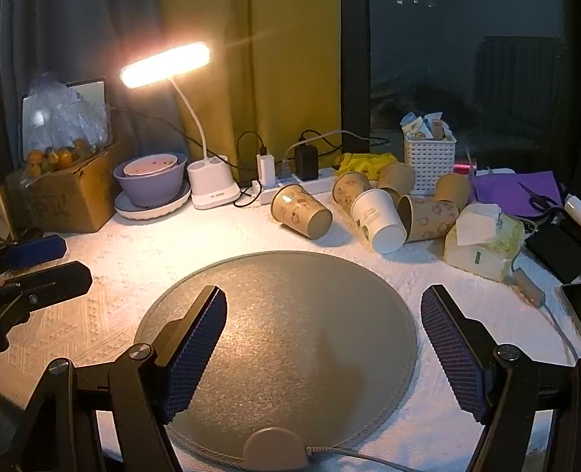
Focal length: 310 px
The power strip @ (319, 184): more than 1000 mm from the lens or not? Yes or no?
no
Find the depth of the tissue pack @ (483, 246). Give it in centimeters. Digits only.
33.5
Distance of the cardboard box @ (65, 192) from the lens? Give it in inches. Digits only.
19.0
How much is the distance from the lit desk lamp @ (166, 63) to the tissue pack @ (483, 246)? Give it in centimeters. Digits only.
52.7
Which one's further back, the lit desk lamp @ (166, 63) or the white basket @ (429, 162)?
white basket
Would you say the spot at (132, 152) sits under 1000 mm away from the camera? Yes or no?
yes
